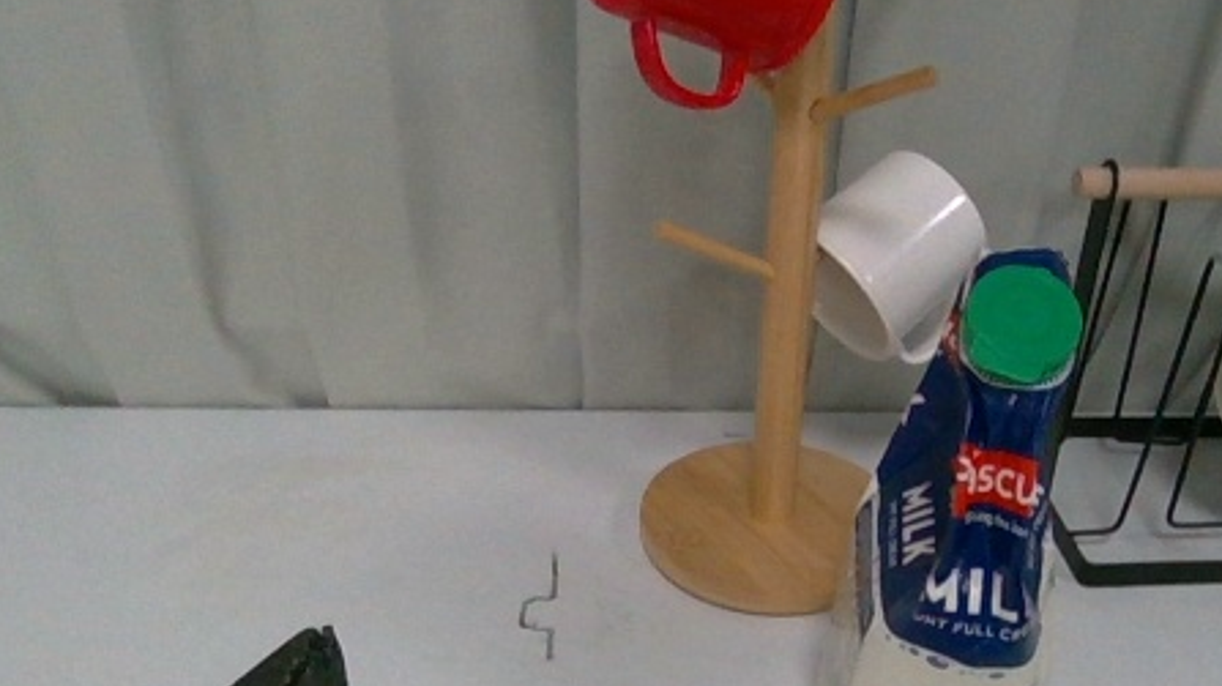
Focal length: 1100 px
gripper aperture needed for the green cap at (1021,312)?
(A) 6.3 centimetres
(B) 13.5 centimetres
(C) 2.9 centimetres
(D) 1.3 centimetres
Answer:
(C)
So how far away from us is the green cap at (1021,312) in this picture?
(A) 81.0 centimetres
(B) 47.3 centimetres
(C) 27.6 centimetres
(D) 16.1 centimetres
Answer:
(C)
